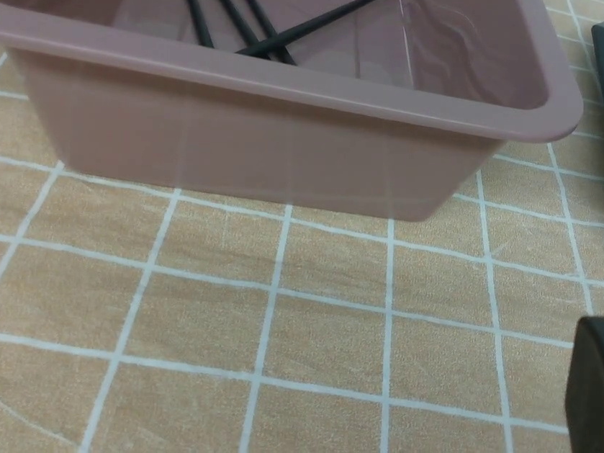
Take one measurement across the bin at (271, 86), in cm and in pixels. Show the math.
Actual size: about 19.9 cm
Opposite edges: (24, 77), (573, 77)
Size in pixels = 573 - 24 = 549 px
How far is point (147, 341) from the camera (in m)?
0.228
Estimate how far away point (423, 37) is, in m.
0.402
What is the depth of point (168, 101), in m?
0.224
